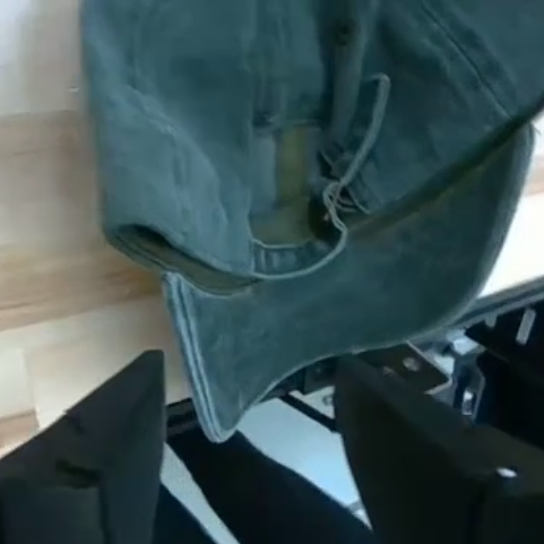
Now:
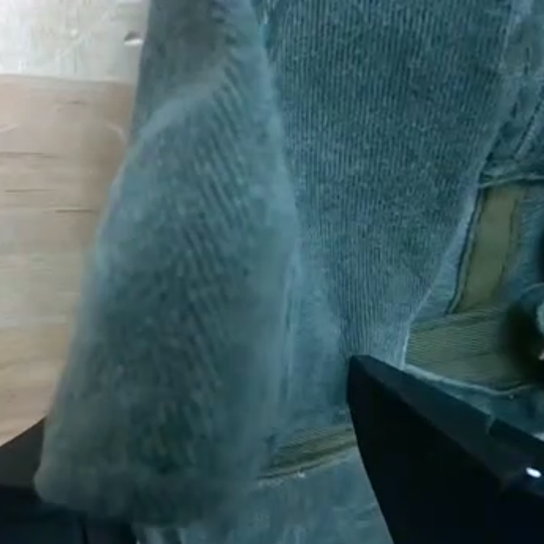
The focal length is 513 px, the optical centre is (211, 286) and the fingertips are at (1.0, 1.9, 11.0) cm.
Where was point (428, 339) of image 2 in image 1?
[261, 221]
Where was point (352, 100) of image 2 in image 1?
[176, 94]
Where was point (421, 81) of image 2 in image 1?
[209, 78]
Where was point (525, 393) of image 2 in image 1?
[310, 243]
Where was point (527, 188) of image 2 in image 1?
[302, 128]
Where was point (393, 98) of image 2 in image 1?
[197, 89]
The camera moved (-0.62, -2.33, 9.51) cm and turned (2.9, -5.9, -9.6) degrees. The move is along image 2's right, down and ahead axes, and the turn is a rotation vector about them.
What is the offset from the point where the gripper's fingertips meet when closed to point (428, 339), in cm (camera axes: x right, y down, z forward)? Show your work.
Match in image 1: (261, 221)
Lens distortion: small
With the camera's turn undone = (261, 221) rotated by (-2.9, 5.9, 9.6) degrees = (323, 260)
Disparity in x = 323 − 428 = -105 px
Pixels from centre = 323 − 211 = 112 px
Depth = (focal length × move right − pixels from centre × move ahead) ÷ disparity = (513 × (-0.62) − 112 × 9.51) ÷ (-105) = (-318.06 − 1065.12) ÷ (-105) = -1383.18 ÷ (-105) = 13.2 cm
Right of the camera = (x − centre x) × depth ÷ focal length = (428 − 211) × 13.2 ÷ 513 = 5.6 cm
Down from the camera = (y − centre y) × depth ÷ focal length = (339 − 286) × 13.2 ÷ 513 = 1.4 cm
Offset = (right, down, depth) − fingertips = (5.6, 1.4, 13.2) − (1.0, 1.9, 11.0) = (4.6, -0.5, 2.2) cm
If I closed now, would that point be between the fingertips? no
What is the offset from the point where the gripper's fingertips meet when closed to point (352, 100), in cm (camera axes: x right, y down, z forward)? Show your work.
Match in image 1: (176, 94)
Lens distortion: small
With the camera's turn undone = (176, 94) rotated by (-2.9, 5.9, 9.6) degrees = (259, 124)
Disparity in x = 259 − 352 = -93 px
Pixels from centre = 259 − 211 = 48 px
Depth = (focal length × move right − pixels from centre × move ahead) ÷ disparity = (513 × (-0.62) − 48 × 9.51) ÷ (-93) = (-318.06 − 456.48) ÷ (-93) = -774.54 ÷ (-93) = 8.3 cm
Right of the camera = (x − centre x) × depth ÷ focal length = (352 − 211) × 8.3 ÷ 513 = 2.3 cm
Down from the camera = (y − centre y) × depth ÷ focal length = (100 − 286) × 8.3 ÷ 513 = -3.0 cm
Offset = (right, down, depth) − fingertips = (2.3, -3.0, 8.3) − (1.0, 1.9, 11.0) = (1.3, -4.9, -2.7) cm
If I closed now, would that point be between the fingertips? no
